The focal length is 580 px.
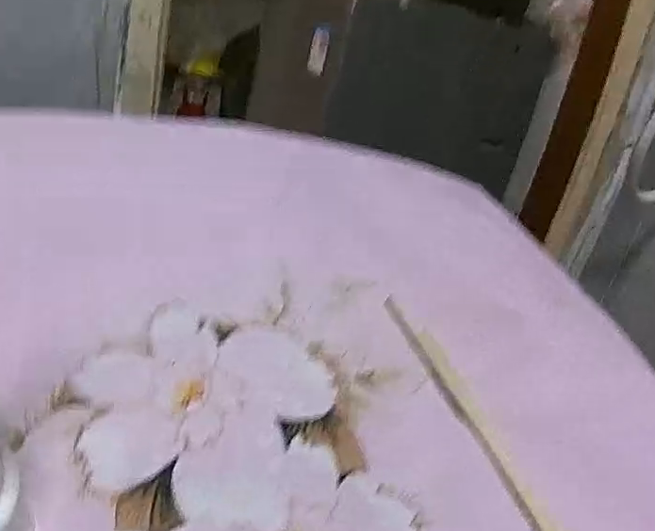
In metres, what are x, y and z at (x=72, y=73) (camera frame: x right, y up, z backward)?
(-0.277, 0.234, -0.595)

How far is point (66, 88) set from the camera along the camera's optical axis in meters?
0.601

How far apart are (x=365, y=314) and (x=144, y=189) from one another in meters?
0.148

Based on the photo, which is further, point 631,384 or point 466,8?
point 466,8

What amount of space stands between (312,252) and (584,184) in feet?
2.466

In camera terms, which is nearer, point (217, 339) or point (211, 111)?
point (217, 339)

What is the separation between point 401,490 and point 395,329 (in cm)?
9.3

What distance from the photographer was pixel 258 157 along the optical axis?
0.400 meters

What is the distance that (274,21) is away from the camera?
131.5cm

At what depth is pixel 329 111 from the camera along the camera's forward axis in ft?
3.577

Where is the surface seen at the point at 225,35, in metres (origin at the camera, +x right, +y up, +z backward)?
(-0.304, 0.788, -1.826)

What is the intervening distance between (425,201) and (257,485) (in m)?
0.290

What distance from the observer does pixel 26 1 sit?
0.532 metres

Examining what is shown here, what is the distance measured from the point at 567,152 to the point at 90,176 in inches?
33.04

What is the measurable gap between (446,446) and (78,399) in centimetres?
13.8

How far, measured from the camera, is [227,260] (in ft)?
0.914

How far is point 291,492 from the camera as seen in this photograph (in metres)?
0.172

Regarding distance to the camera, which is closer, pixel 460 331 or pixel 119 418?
pixel 119 418

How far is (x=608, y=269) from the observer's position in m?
0.958

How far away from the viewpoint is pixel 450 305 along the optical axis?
0.986 feet

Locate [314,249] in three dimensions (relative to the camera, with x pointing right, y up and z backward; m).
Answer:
(-0.007, 0.009, -0.311)

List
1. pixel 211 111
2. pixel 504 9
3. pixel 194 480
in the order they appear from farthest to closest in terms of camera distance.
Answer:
pixel 211 111 → pixel 504 9 → pixel 194 480

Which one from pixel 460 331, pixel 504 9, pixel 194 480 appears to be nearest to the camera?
pixel 194 480
